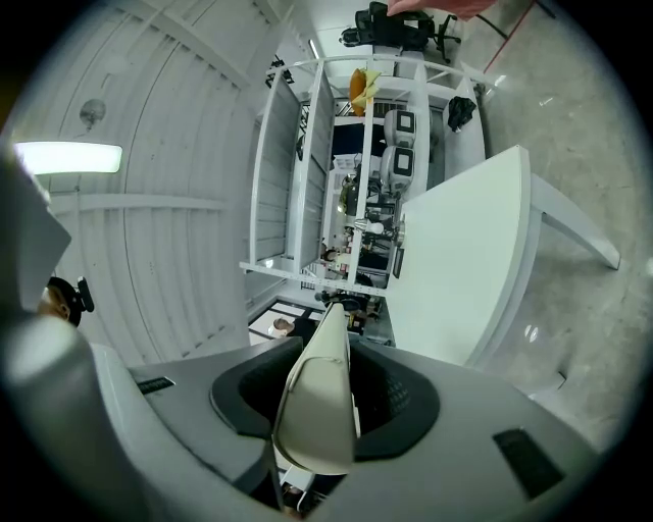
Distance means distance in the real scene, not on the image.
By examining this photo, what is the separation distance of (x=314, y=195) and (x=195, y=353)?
2497mm

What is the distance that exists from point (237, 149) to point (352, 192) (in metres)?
1.783

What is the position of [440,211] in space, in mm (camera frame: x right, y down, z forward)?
(309, -138, 358)

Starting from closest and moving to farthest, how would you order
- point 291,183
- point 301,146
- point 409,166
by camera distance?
point 409,166 → point 301,146 → point 291,183

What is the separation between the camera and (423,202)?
48.3 cm

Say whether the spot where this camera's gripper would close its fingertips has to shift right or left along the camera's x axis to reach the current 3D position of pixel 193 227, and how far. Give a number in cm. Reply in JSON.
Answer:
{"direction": "left", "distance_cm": 156.1}

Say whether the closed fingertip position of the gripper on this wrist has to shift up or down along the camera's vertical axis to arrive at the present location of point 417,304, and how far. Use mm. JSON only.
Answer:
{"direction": "down", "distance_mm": 81}

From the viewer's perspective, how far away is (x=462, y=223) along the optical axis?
0.253 metres

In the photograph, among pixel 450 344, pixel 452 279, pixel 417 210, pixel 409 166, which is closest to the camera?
pixel 450 344

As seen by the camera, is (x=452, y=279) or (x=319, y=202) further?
(x=319, y=202)

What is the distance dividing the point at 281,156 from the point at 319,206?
625mm

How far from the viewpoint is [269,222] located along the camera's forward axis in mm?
1375

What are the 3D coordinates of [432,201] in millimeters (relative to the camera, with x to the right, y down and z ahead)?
(328, -190, 413)

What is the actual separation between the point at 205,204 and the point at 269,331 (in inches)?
187.40

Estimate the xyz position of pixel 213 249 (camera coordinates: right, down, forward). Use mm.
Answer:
(-1518, -167, 1781)

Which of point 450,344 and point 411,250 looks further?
point 411,250

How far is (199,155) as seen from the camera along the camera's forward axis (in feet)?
4.131

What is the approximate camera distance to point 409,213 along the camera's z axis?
65.5cm

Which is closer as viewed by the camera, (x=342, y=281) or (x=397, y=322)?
(x=397, y=322)

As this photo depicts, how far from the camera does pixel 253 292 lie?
530.1 centimetres

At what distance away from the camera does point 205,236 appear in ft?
5.336

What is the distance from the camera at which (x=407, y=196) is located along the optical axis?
108.3cm

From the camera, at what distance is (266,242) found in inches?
54.26

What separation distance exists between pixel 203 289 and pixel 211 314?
43.0 centimetres

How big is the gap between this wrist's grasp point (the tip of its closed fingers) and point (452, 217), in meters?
0.384

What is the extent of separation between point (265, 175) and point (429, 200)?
1234 mm

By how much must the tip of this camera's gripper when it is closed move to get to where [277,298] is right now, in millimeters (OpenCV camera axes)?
(-2261, 1581, 6511)
